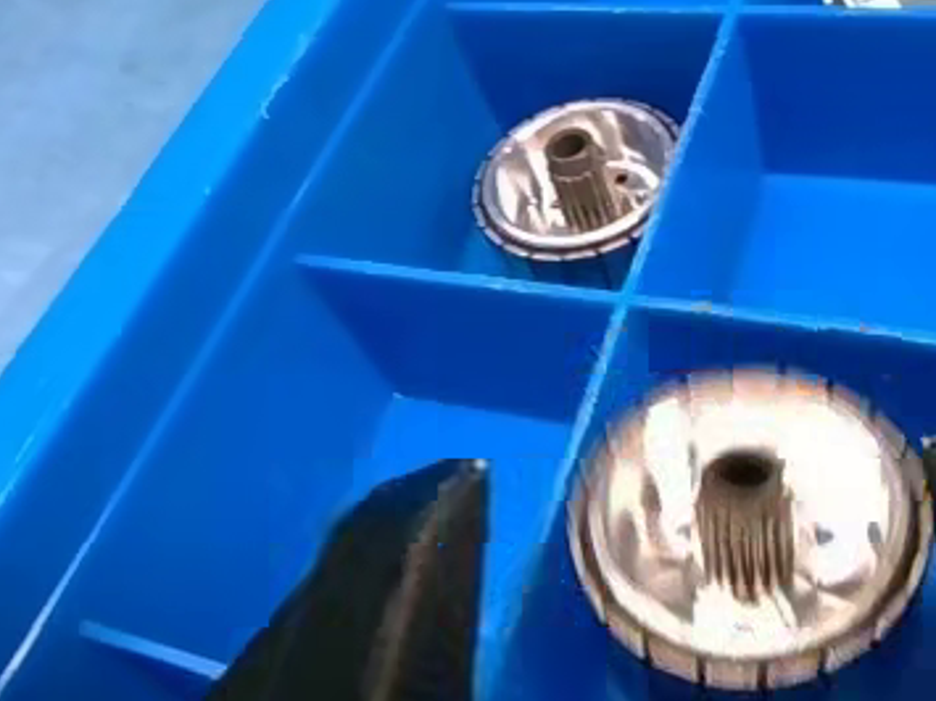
[request] Give me the width of the roller seen at (747,523), please. [centimetres] Leave out the unit.
[reply] 4.0
[request] how far away is the roller seen at (747,523) from the camera in this shot
[centimetres] Leave out the unit.
[reply] 11.1
